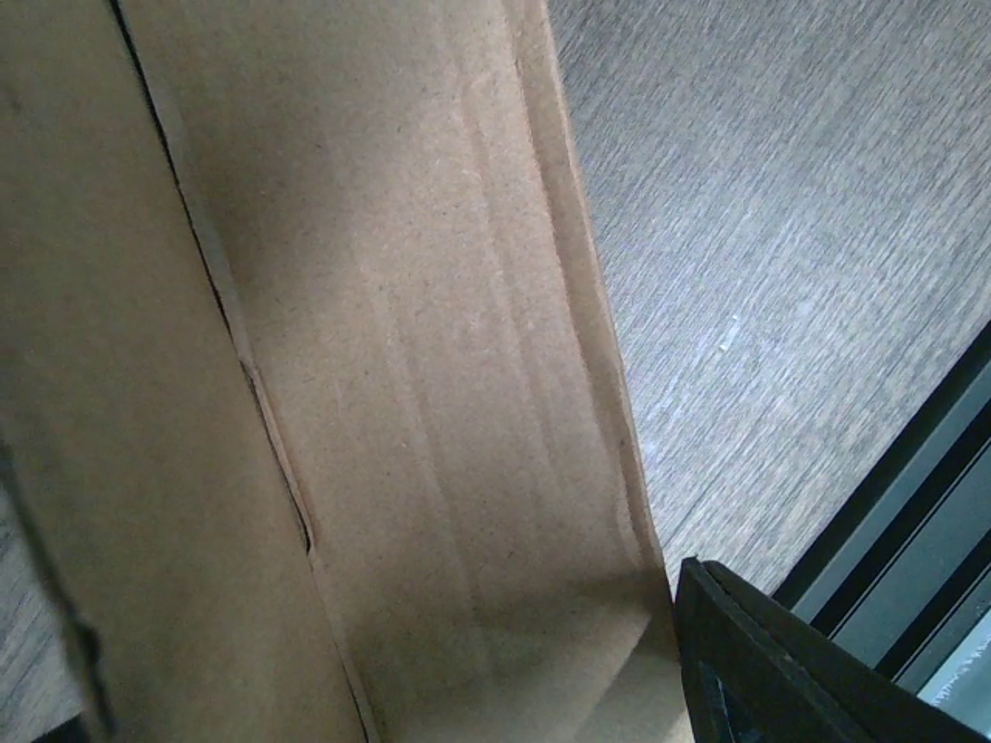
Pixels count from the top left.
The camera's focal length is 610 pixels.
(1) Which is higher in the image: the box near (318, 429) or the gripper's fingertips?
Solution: The box near (318, 429).
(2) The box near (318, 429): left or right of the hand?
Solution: Left.
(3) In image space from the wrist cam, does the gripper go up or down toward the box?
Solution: Up.
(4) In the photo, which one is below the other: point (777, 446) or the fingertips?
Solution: The fingertips.
